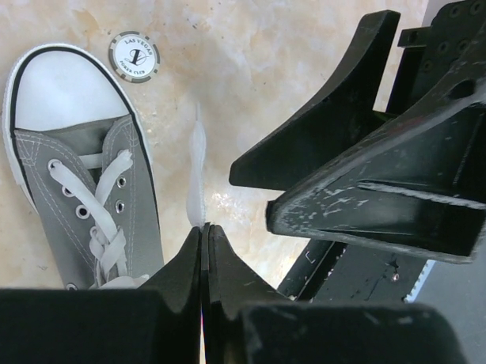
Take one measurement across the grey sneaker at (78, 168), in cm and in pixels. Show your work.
True size ~ 8.5 cm
Edge pixels: (20, 186), (146, 148)
Apparent size = sqrt((146 - 20)**2 + (186 - 148)**2) = 132 px
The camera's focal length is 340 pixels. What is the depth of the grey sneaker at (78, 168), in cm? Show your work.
Distance from the camera = focal length * true size / apparent size = 340 * 8.5 / 132 = 21.9 cm
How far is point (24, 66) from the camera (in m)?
0.203
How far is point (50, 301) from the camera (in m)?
0.033
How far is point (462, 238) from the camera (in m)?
0.132
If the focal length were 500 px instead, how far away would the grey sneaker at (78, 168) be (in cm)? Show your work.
Distance from the camera = focal length * true size / apparent size = 500 * 8.5 / 132 = 32.2 cm
